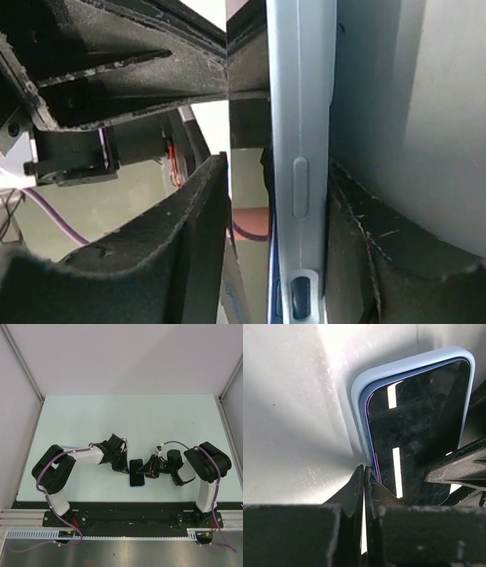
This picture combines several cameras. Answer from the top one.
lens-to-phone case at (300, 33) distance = 10 centimeters
